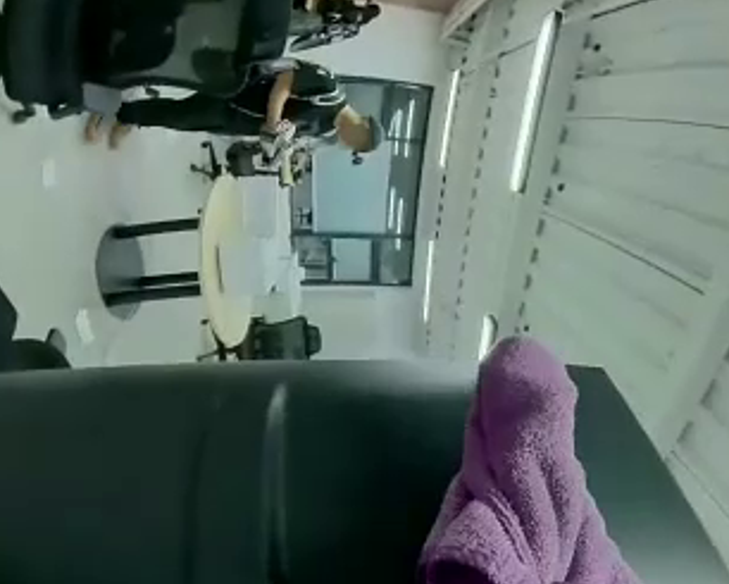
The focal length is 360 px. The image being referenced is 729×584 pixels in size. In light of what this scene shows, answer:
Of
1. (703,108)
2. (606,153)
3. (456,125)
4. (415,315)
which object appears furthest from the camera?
(415,315)

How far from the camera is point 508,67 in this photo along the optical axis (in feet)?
11.394

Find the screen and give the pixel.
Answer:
[189,475]

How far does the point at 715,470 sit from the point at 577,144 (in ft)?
7.273

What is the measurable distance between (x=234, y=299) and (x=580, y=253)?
6.918 feet

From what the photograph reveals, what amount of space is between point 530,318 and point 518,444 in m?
2.937

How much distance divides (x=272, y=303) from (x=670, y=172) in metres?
4.098

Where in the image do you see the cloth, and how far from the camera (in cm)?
(525, 475), 9.3 cm

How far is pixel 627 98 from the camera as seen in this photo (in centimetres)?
170.1

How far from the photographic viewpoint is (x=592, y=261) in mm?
1949

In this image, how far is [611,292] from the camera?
1.739m

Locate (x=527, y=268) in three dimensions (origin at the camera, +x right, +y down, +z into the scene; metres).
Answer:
(1.293, -0.245, 2.818)

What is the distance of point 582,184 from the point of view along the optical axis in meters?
2.123

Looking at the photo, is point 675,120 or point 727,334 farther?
point 675,120

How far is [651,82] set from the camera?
1508mm

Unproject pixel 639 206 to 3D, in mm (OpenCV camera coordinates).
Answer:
(1347, -544, 1554)

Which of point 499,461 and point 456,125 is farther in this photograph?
point 456,125

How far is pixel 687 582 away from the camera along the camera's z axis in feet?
0.282

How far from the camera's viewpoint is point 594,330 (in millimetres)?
1860
